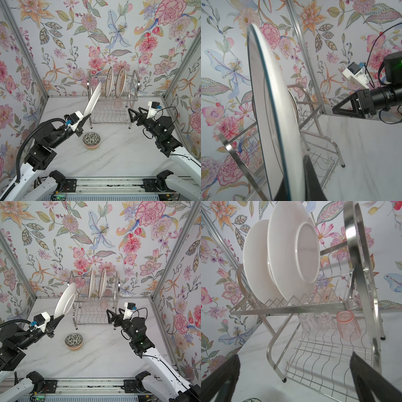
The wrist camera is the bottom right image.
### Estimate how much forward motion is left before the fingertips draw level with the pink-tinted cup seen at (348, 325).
22.1 centimeters

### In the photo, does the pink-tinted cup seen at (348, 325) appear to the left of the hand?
No

